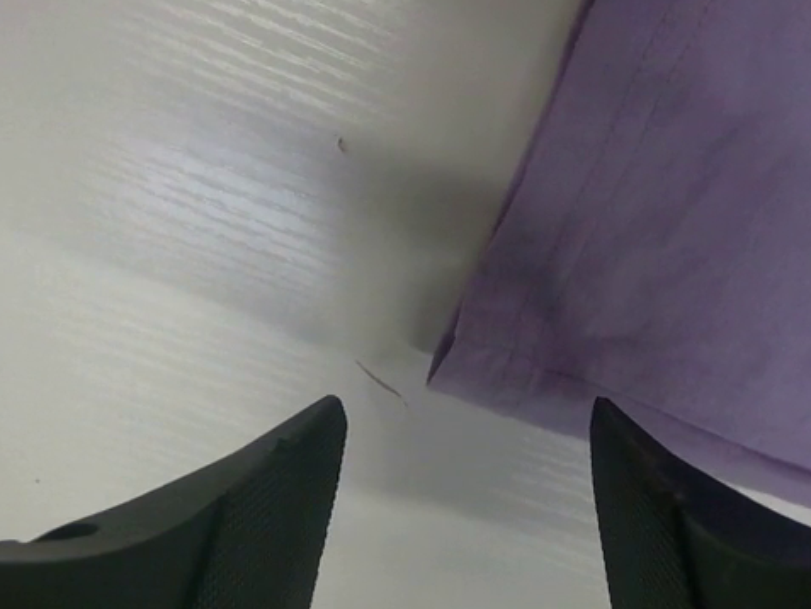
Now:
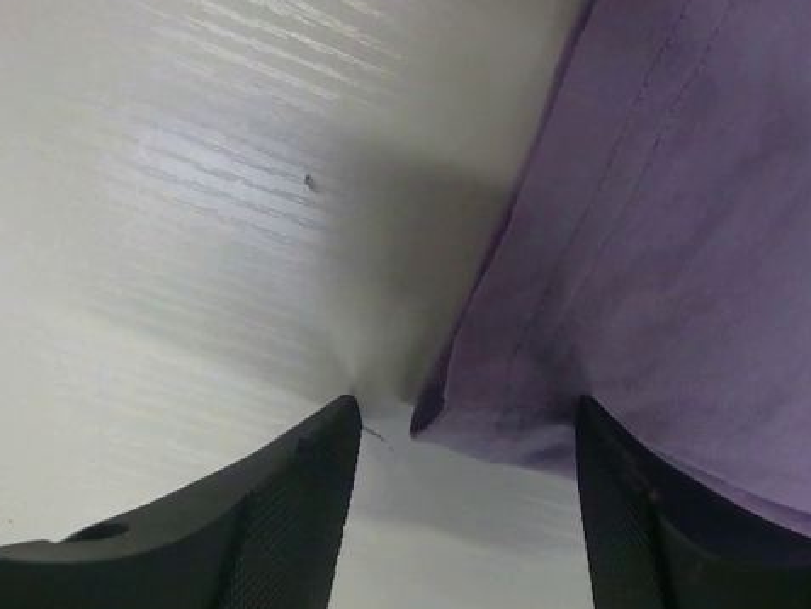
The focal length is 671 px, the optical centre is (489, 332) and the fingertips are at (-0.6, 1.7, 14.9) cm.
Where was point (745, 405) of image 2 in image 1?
[736, 362]
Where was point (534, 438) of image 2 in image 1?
[546, 392]
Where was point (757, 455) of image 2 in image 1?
[749, 410]
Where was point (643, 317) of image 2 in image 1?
[642, 273]
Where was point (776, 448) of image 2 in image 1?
[765, 403]
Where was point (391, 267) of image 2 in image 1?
[400, 239]
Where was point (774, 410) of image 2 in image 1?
[762, 366]
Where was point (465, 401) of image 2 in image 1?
[479, 352]
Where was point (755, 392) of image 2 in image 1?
[745, 348]
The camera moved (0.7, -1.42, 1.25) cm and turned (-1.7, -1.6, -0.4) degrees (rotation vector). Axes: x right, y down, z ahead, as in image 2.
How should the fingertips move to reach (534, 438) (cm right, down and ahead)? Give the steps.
Same point in image 1: (546, 392)
Lens distortion: small
Corrected for the turn = (546, 392) rotated by (1.7, 1.6, 0.4) degrees = (564, 373)
Parallax in y = 373 - 438 = -65 px
Pixels from centre = 373 - 332 = 41 px
Depth = (focal length * move down - pixels from centre * move ahead) / parallax = (671 * (-1.42) - 41 * 1.25) / (-65) = (-952.82 - 51.25) / (-65) = -1004.07 / (-65) = 15.4 cm
Right of the camera = (x - centre x) * depth / focal length = (534 - 489) * 15.4 / 671 = 1.0 cm
Down from the camera = (y - centre y) * depth / focal length = (438 - 332) * 15.4 / 671 = 2.4 cm
Offset = (right, down, depth) - fingertips = (1.0, 2.4, 15.4) - (-0.6, 1.7, 14.9) = (1.6, 0.7, 0.5) cm
Between the fingers? yes
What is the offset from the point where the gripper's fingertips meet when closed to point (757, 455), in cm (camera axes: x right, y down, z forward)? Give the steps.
Same point in image 1: (749, 410)
Lens distortion: small
Corrected for the turn = (749, 410) rotated by (1.7, 1.6, 0.4) degrees = (769, 393)
Parallax in y = 393 - 455 = -62 px
Pixels from centre = 393 - 332 = 61 px
Depth = (focal length * move down - pixels from centre * move ahead) / parallax = (671 * (-1.42) - 61 * 1.25) / (-62) = (-952.82 - 76.25) / (-62) = -1029.07 / (-62) = 16.6 cm
Right of the camera = (x - centre x) * depth / focal length = (757 - 489) * 16.6 / 671 = 6.6 cm
Down from the camera = (y - centre y) * depth / focal length = (455 - 332) * 16.6 / 671 = 3.0 cm
Offset = (right, down, depth) - fingertips = (6.6, 3.0, 16.6) - (-0.6, 1.7, 14.9) = (7.2, 1.3, 1.7) cm
Between the fingers? no
